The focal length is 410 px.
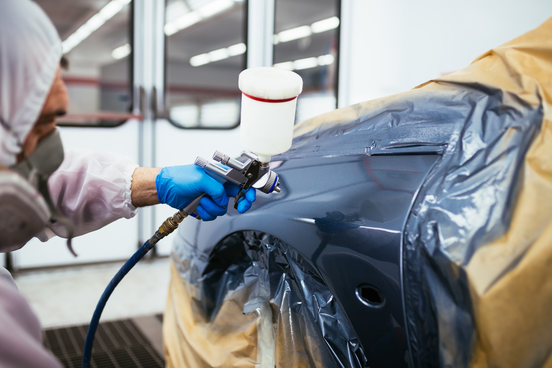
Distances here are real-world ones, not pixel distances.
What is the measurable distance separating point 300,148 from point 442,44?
3.24 metres

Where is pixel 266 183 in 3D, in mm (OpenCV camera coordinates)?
(-24, 0, 1070)

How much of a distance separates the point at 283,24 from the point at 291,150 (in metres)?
11.9

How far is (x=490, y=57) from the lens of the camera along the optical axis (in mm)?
1004

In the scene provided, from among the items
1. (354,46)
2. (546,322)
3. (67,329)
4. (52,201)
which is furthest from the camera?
(354,46)

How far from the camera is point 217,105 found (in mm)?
8453

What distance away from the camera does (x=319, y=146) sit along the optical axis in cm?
118

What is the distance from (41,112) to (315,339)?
776 millimetres

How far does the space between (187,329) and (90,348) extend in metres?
0.31

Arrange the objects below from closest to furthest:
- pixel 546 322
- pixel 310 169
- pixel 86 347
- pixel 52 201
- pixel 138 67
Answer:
1. pixel 546 322
2. pixel 52 201
3. pixel 310 169
4. pixel 86 347
5. pixel 138 67

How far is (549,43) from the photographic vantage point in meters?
0.87

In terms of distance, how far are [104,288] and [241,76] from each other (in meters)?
2.50

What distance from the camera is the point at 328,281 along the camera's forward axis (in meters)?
0.88

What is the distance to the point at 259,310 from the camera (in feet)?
3.67

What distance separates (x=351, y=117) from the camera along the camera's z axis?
1.21 metres

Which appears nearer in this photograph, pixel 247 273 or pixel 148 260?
pixel 247 273

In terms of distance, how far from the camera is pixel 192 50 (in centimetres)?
1841

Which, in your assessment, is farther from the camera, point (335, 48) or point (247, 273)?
point (335, 48)

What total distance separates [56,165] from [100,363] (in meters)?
1.40

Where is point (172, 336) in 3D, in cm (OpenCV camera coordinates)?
(-39, 58, 157)

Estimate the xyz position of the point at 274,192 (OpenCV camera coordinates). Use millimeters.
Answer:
(-3, 22, 1132)

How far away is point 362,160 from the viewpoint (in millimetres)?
962

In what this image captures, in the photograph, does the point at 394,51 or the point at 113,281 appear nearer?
the point at 113,281
